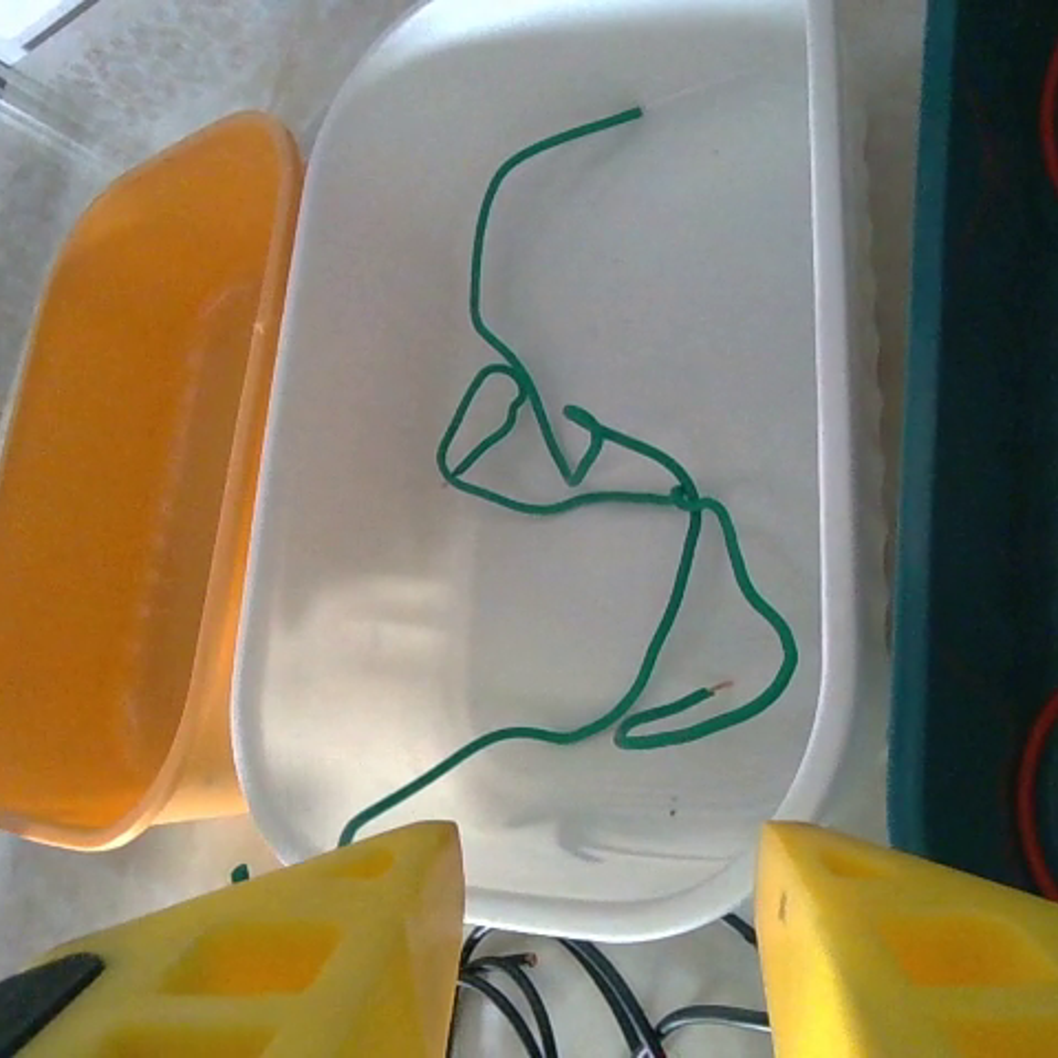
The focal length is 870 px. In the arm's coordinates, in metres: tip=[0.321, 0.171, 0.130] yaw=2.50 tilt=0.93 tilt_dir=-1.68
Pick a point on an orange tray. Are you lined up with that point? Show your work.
Orange tray: pixel (87, 737)
Spot straight below the gripper: (908, 840)
Gap right in the image ≈ -0.307 m
Gap up in the image ≈ 0.037 m
Image right, in the arm's axes = (cos(yaw), sin(yaw)) = (cos(2.50), sin(2.50)) = (-0.801, 0.598)
Image up, in the arm's axes = (-sin(yaw), cos(yaw)) = (-0.598, -0.801)
Move = gap right × image right + gap up × image up = -0.307 × (-0.801, 0.598) + 0.037 × (-0.598, -0.801) = (0.224, -0.213) m
Goal = tip + move = (0.321, 0.171) + (0.224, -0.213) = (0.545, -0.042) m
Distance to move = √(0.224² + (-0.213)²) = 0.309 m
Lined up (within 0.02 m)? 0.309 ≥ 0.02, so no
